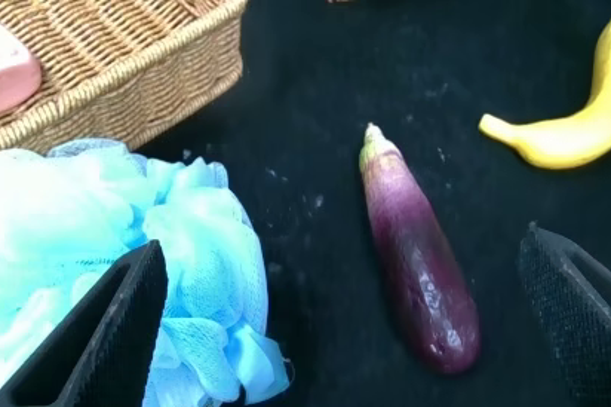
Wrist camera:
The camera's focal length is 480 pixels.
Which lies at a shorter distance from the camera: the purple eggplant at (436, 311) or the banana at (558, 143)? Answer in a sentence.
Checking the purple eggplant at (436, 311) against the banana at (558, 143), the one with less depth is the purple eggplant.
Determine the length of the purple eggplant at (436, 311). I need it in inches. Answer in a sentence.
The longest measurement of the purple eggplant at (436, 311) is around 6.1 inches.
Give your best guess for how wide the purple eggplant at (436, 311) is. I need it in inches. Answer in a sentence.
To grasp the purple eggplant at (436, 311), the gripper must open about 1.5 inches.
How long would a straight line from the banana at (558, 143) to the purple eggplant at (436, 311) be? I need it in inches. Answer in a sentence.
The purple eggplant at (436, 311) lies at a distance from the banana at (558, 143) of about 6.7 inches.
